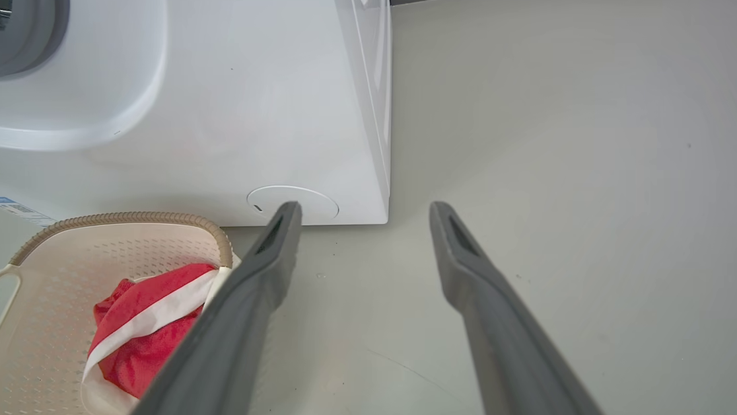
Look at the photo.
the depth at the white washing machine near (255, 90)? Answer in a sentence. The white washing machine near (255, 90) has a depth from the camera of 24.0 cm.
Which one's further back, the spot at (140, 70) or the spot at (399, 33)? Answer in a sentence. Between the spot at (140, 70) and the spot at (399, 33), the greater distance from the camera belongs to the spot at (399, 33).
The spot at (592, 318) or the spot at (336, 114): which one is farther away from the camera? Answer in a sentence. Between the spot at (592, 318) and the spot at (336, 114), the object deeper in the scene is the spot at (592, 318).
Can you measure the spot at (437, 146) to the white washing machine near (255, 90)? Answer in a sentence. The Euclidean distance from the spot at (437, 146) to the white washing machine near (255, 90) measures 35.6 cm.
